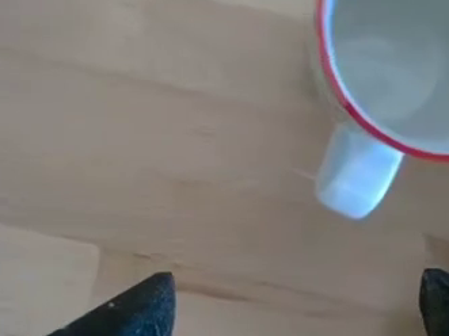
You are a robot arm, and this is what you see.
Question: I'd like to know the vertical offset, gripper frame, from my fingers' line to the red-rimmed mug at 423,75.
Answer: up by 4.5 centimetres

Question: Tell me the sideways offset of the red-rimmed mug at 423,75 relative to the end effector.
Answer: right by 7.3 centimetres

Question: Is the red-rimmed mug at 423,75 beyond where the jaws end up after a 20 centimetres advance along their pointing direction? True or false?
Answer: false

